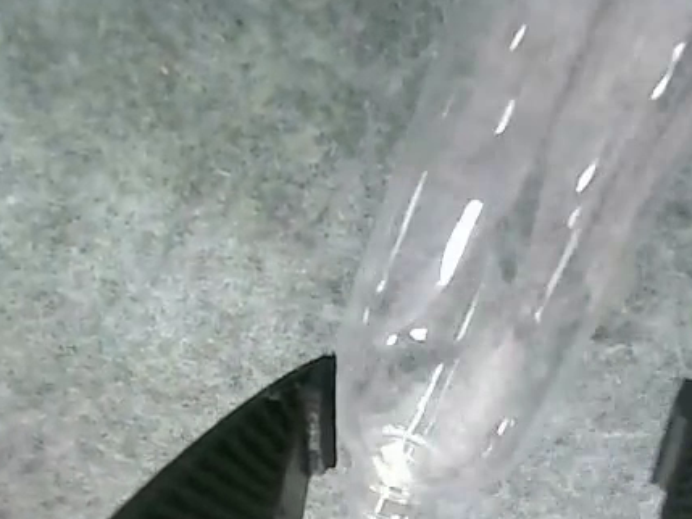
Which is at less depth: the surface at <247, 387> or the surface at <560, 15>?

the surface at <560, 15>

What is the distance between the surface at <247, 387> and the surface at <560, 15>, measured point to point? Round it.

10 cm

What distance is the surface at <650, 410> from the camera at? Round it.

16 cm

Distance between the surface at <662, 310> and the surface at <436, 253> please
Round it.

5 cm

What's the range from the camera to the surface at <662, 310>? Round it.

15 cm

